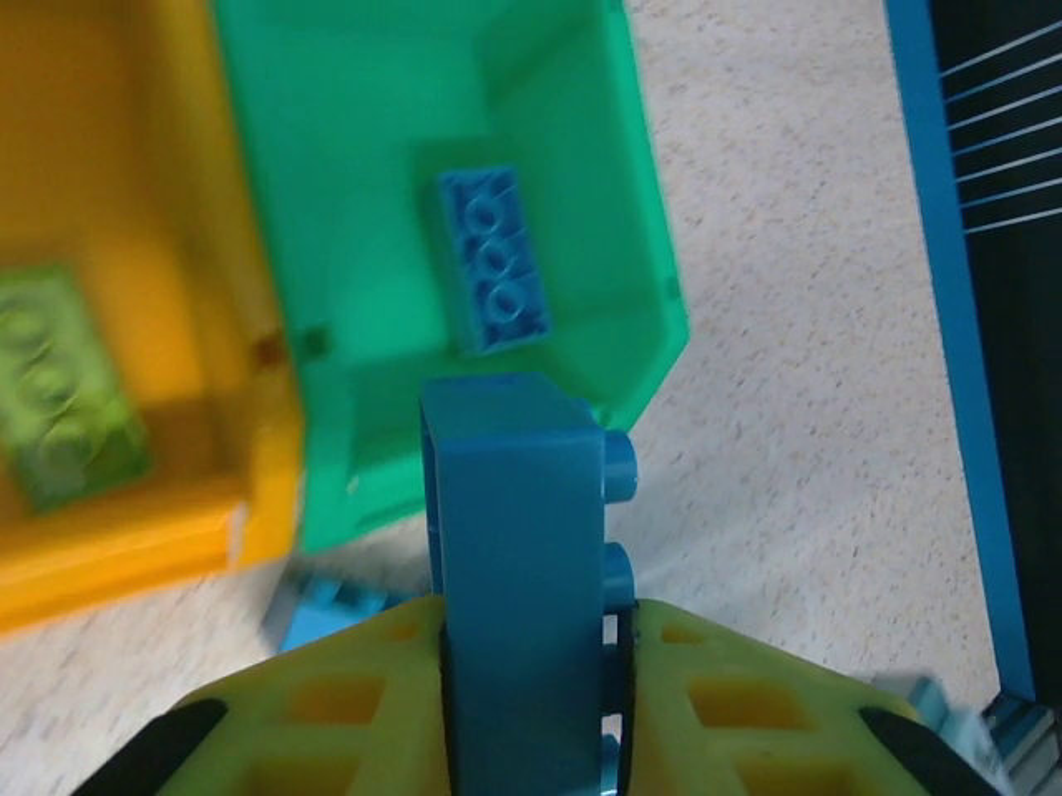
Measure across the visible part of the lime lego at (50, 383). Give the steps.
True span: about 6.6 cm
Opposite edges: (4, 269), (94, 493)
Span in pixels = sqrt((94 - 4)^2 + (493 - 269)^2) = 241 px
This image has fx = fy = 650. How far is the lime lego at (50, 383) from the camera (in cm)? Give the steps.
Distance = focal length * true span / span in pixels = 650 * 6.6 / 241 = 17.8 cm
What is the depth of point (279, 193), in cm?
14.3
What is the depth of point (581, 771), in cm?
8.3
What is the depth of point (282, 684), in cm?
6.7
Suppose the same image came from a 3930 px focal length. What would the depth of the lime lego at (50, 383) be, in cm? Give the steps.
Distance = focal length * true span / span in pixels = 3930 * 6.6 / 241 = 107.6 cm
